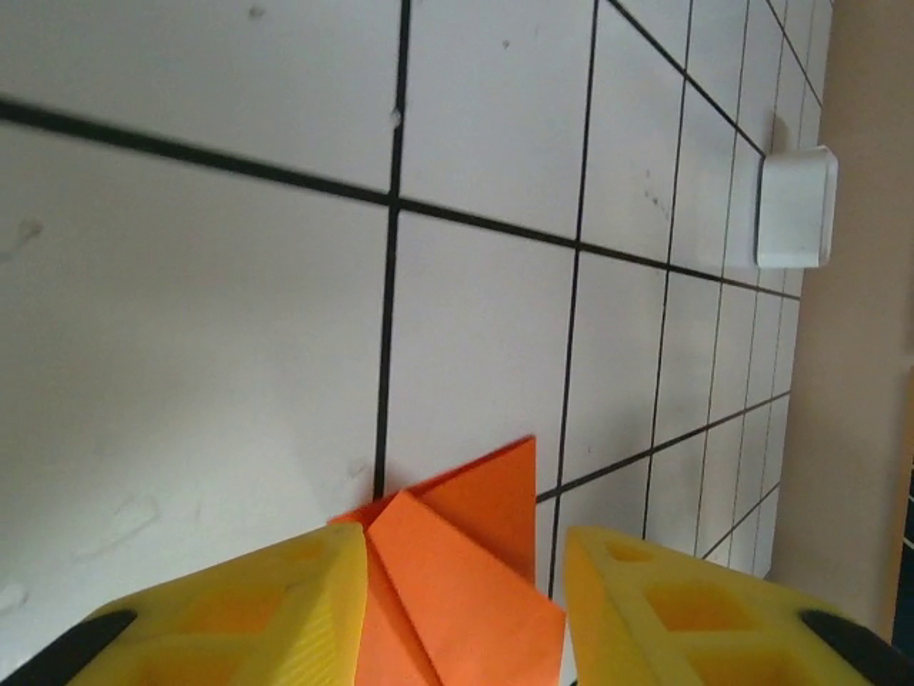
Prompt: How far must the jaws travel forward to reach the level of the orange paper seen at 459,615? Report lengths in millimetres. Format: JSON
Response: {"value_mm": 57}

